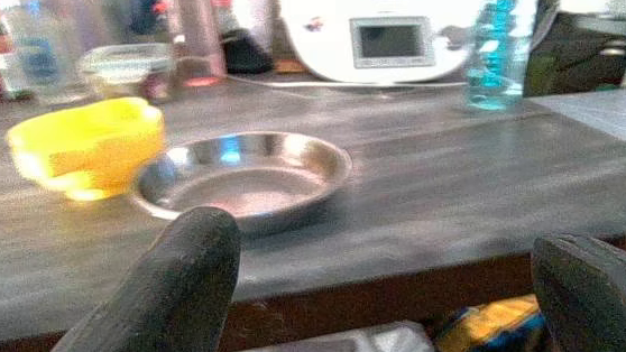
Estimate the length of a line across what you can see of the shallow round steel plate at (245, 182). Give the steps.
Physical size: about 15.3 cm
Endpoints: (134, 182), (343, 182)
Size in the image = 343 - 134 = 209 px
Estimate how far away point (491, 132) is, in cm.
50.8
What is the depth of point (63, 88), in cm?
62.2
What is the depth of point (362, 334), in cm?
84.9
